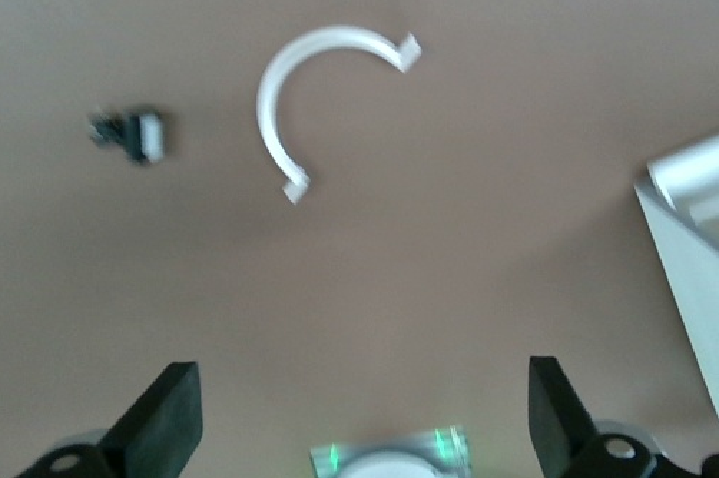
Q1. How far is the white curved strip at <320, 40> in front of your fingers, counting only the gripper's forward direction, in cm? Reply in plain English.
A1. Only counting the approach direction, the white curved strip at <320, 40> is forward of the fingertip plane by 37.4 centimeters.

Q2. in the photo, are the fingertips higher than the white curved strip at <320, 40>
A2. No.

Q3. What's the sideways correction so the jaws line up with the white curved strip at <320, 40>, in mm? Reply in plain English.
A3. Compared with the fingertips, the white curved strip at <320, 40> sits off to the side by 68 millimeters to the left.

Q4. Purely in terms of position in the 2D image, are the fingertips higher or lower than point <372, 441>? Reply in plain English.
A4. The fingertips are higher in the 2D image.

